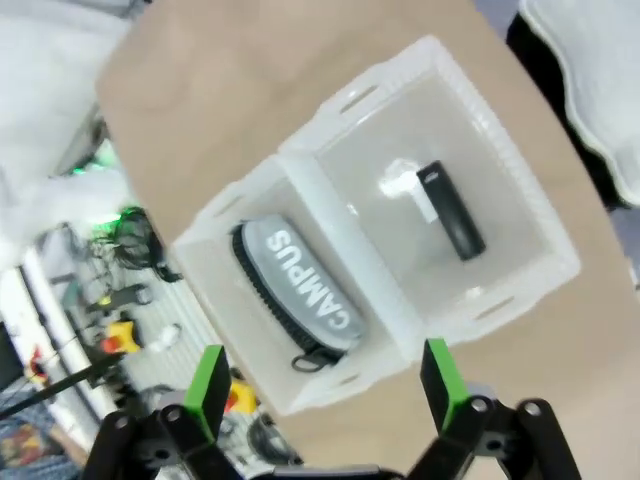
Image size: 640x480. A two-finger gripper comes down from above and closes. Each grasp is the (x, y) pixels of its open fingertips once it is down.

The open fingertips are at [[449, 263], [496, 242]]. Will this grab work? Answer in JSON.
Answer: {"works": false, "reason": "off_balance"}

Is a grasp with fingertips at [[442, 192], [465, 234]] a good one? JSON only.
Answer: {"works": false, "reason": "too_narrow"}

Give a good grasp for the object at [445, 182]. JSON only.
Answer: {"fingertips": [[432, 220], [471, 198]]}

